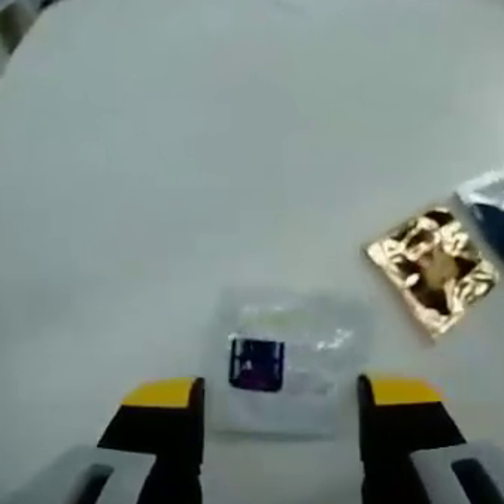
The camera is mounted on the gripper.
Query: Of the gold sachet and the white table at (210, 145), which one is farther from the camera?
Result: the white table
Query: Between the gold sachet at (433, 267) and the dark blue label at (278, 360), what's the distance in centimetres? No need to be exact.
Result: Best guess: 10 centimeters.
Query: I'd like to know the width of the dark blue label. (Unit: centimetres) No need to be exact.
Result: It's about 2 centimeters across.
